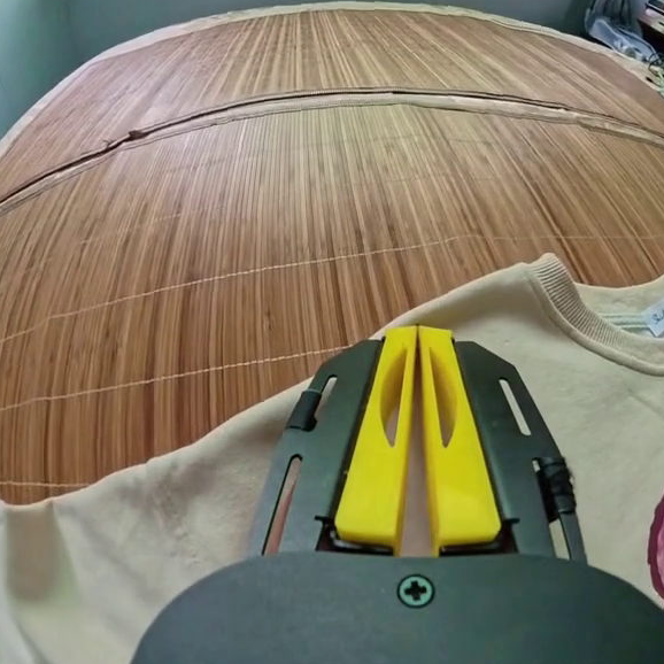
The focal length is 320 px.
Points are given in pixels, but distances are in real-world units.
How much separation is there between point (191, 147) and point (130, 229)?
11.6 centimetres

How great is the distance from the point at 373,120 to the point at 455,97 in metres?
0.138

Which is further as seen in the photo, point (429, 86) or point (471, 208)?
point (429, 86)

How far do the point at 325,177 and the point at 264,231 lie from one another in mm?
75

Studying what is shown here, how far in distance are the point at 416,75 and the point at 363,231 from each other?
34.0cm

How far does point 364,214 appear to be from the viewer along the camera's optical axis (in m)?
0.237

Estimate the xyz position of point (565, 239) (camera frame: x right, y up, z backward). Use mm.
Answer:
(190, 80, -216)

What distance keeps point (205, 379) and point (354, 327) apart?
94 mm

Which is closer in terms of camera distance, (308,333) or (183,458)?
(183,458)

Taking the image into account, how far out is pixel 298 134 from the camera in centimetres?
29.7

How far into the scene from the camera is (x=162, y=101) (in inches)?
15.33

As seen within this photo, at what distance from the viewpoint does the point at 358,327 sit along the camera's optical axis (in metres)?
0.193

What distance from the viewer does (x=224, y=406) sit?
18.0 centimetres

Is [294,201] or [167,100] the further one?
[167,100]

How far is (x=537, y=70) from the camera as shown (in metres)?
0.426

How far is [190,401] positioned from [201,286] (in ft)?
0.257

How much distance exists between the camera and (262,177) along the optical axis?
268 millimetres

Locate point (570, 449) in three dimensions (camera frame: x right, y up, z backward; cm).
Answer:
(13.1, -6.8, -14.2)

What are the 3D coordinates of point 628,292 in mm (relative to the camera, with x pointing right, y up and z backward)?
(230, 34, -183)

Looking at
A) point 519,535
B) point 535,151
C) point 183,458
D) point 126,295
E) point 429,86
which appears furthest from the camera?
point 429,86

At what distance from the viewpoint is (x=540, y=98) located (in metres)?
0.352

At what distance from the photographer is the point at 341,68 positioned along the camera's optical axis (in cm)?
38.9

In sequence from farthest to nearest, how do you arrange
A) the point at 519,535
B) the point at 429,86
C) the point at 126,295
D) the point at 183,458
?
the point at 429,86
the point at 126,295
the point at 183,458
the point at 519,535
